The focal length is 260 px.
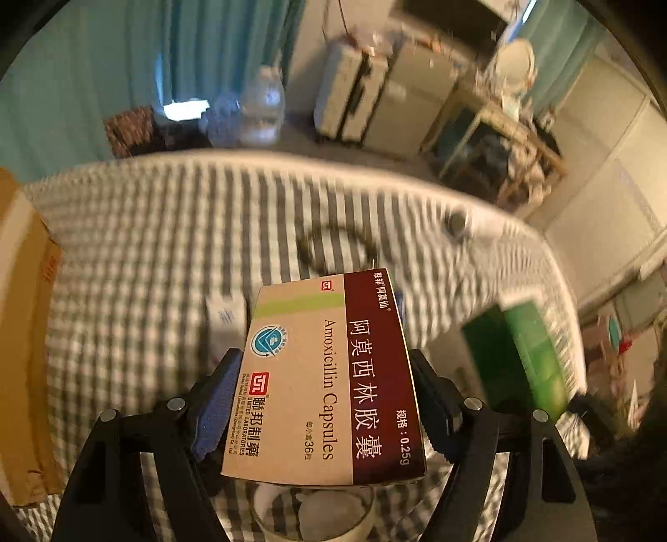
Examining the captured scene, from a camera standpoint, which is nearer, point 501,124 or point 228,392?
point 228,392

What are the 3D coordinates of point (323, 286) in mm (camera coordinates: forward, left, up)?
(134, 1, -1)

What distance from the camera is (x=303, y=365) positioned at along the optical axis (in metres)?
0.100

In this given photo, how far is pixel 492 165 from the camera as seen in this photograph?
1.181 metres

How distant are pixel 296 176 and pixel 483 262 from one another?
264 mm

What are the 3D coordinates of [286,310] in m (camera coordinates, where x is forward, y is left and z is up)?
(0.126, 0.019, -0.013)

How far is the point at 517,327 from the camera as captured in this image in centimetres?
10.6

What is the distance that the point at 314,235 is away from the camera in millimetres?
263

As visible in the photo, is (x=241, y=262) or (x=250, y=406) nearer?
(x=250, y=406)

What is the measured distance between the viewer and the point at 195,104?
1.386 m

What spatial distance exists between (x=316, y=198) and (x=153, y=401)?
0.253 meters

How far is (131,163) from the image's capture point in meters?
0.224

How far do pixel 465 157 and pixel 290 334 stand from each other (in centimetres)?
189.6

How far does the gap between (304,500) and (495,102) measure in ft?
6.898

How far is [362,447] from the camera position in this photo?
7.3 centimetres

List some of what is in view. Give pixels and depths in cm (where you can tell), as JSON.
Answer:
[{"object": "dark ring", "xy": [333, 250]}, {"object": "grey checked cloth", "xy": [146, 259], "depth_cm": 20.3}, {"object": "white bowl", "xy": [312, 513]}]

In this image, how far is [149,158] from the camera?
0.236 metres

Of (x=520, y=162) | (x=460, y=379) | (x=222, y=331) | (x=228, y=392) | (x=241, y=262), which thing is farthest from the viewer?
(x=520, y=162)
